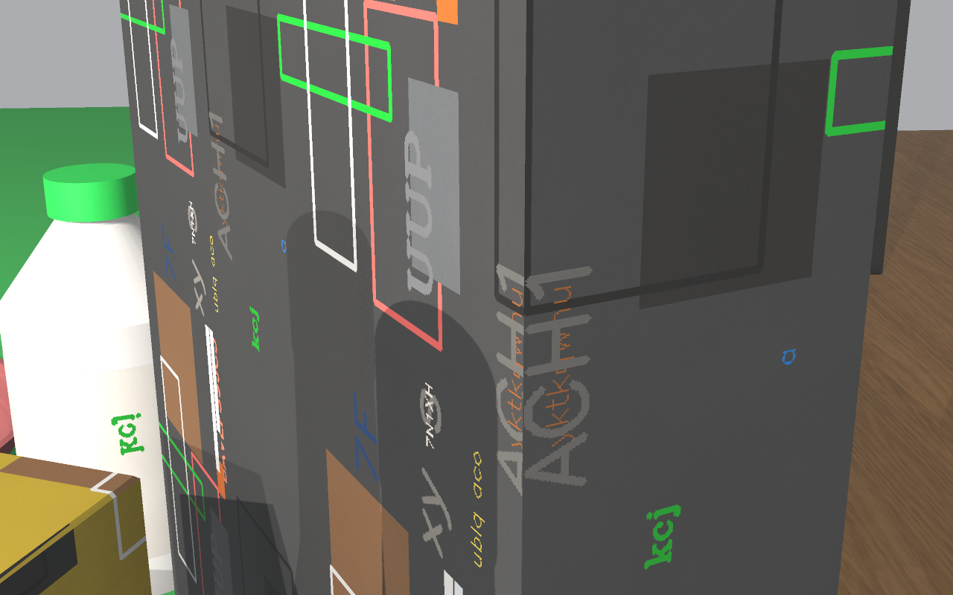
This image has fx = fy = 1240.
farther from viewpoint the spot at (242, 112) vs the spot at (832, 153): the spot at (242, 112)
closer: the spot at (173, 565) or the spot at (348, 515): the spot at (348, 515)
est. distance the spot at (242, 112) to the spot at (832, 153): 11 centimeters
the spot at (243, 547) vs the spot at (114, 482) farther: the spot at (243, 547)
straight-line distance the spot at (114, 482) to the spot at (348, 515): 4 centimeters
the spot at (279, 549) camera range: 25 centimeters
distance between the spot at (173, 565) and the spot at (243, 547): 8 centimeters
